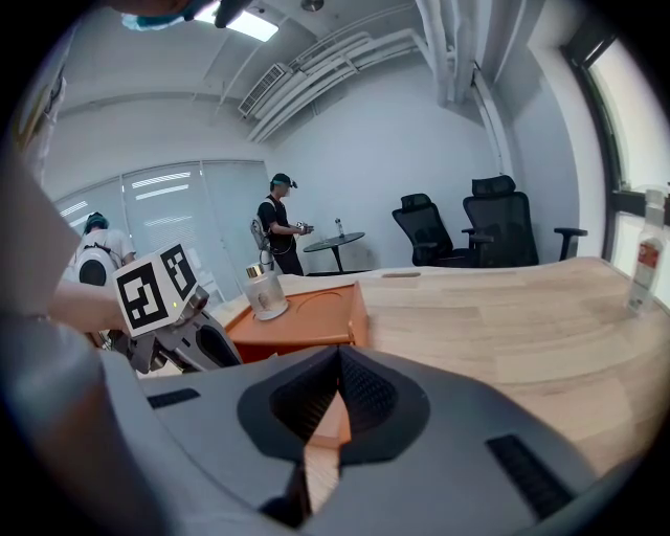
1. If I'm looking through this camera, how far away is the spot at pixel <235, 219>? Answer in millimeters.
Measured from the camera, the spot at pixel <235, 219> is 1937mm away.
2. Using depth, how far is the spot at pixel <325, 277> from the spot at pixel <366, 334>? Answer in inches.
The spot at pixel <325, 277> and the spot at pixel <366, 334> are 16in apart.
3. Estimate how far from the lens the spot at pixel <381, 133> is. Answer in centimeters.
The estimated depth of the spot at pixel <381, 133> from the camera is 149cm.
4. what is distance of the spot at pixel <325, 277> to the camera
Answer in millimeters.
From where the picture was taken, the spot at pixel <325, 277> is about 651mm away.
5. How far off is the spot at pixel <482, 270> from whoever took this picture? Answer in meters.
The distance between the lens and the spot at pixel <482, 270> is 0.34m.
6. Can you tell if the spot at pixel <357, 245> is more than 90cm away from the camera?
Yep.
